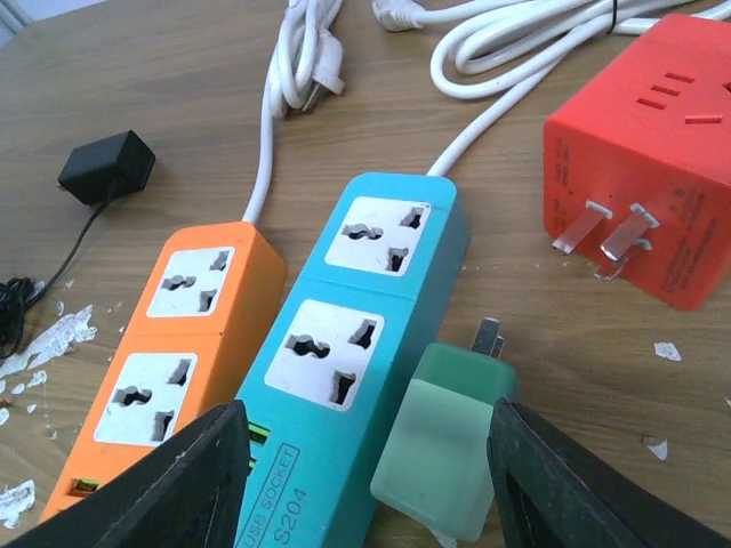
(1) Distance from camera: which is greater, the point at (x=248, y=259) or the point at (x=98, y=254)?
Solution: The point at (x=98, y=254), I'd say.
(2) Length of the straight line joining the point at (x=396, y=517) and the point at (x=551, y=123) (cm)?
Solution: I'd say 13.3 centimeters.
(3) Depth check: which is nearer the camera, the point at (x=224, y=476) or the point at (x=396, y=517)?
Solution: The point at (x=224, y=476).
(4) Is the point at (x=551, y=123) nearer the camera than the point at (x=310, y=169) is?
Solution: yep
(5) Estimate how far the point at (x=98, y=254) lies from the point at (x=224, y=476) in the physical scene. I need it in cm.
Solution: ~24.2 centimeters
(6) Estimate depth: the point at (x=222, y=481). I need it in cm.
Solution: The depth is 8.0 centimeters.
